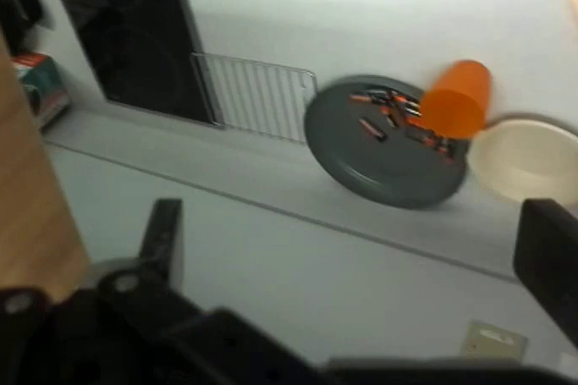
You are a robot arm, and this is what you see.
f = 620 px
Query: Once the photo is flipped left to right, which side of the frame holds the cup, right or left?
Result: left
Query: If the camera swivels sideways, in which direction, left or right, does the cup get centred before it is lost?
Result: right
